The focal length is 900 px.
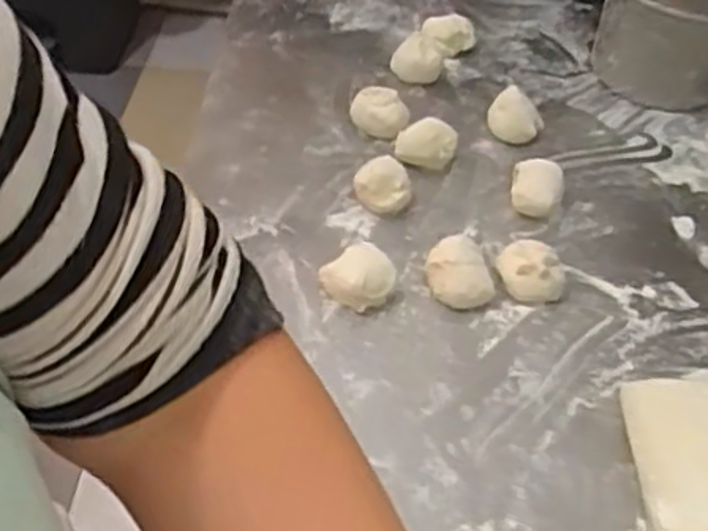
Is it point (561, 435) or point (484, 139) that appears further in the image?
point (484, 139)

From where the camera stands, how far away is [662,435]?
55.5cm

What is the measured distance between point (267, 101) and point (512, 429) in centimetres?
39.1

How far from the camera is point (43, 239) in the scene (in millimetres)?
247

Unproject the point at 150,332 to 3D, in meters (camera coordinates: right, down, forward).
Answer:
(-0.061, 0.020, 0.271)

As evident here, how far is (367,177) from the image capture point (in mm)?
723

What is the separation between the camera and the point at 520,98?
0.814 meters

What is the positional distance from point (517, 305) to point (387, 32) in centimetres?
37.2

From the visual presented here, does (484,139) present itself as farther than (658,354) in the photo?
Yes

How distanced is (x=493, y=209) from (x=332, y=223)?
13.8 cm

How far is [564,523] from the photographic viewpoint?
0.558m

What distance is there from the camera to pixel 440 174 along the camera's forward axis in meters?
0.778

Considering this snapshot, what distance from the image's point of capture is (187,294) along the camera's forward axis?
0.919ft

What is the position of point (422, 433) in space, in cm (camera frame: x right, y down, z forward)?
(4.5, 11.1, 59.6)

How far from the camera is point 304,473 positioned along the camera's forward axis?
0.945 feet

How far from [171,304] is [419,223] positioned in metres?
0.475

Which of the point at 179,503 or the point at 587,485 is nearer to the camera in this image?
the point at 179,503

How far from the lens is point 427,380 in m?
0.626

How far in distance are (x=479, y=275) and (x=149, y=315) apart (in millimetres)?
423

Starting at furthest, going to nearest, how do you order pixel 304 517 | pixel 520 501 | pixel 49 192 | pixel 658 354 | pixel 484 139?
pixel 484 139 → pixel 658 354 → pixel 520 501 → pixel 304 517 → pixel 49 192

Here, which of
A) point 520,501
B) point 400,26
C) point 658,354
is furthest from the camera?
point 400,26

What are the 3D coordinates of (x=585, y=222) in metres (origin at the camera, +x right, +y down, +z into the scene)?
(0.190, -0.036, 0.740)

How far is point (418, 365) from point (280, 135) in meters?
0.273
